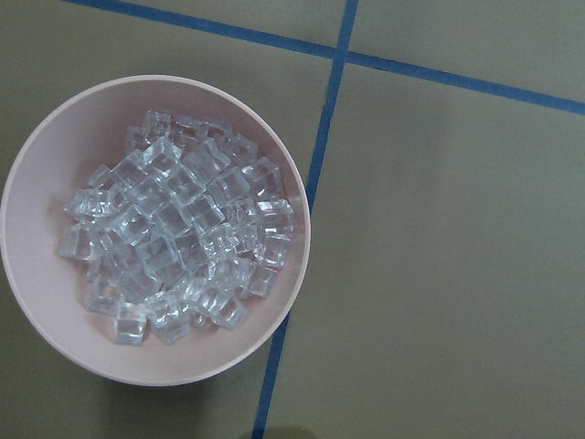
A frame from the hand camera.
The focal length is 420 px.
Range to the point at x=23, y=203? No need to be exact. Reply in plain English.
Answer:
Roughly 285 millimetres.
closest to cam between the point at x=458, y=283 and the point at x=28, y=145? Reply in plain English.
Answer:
The point at x=28, y=145 is in front.
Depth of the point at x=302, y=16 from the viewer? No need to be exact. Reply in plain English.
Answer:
Its depth is about 364 millimetres.
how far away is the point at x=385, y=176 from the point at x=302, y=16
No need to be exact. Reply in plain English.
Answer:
It's about 155 millimetres.
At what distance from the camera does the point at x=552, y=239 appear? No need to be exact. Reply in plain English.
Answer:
371 millimetres, roughly.
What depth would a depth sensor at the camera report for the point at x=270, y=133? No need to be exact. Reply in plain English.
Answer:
It's roughly 272 millimetres from the lens.
